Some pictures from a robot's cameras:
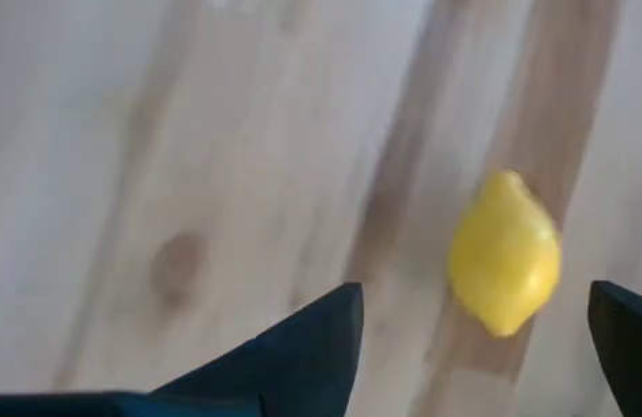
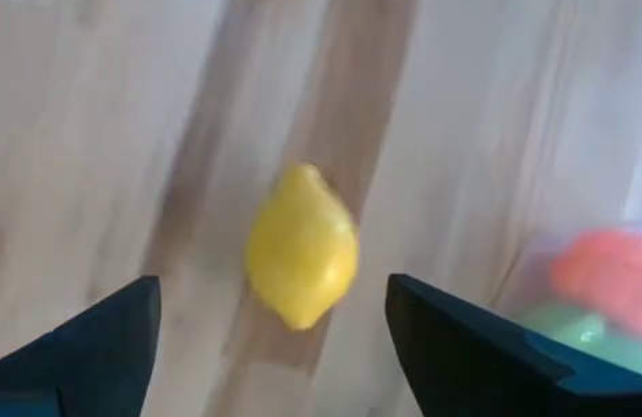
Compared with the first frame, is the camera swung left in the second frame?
No

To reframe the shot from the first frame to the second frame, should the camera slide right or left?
Right

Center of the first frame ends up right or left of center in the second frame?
Left

